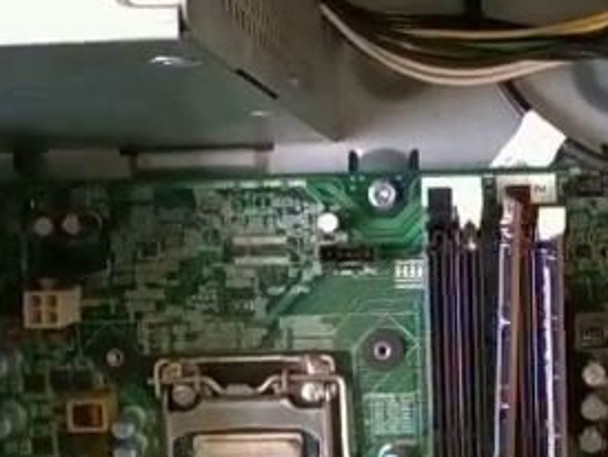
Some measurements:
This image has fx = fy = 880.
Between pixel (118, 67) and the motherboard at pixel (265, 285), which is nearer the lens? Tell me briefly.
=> It's pixel (118, 67).
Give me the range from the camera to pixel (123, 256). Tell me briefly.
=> Around 10.0 in.
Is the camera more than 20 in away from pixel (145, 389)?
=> no
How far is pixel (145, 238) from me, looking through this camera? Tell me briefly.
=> 10.0 in.
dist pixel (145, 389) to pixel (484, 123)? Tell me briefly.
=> I get 4.8 in.
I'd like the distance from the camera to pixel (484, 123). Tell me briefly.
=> I'd say 9.7 in.
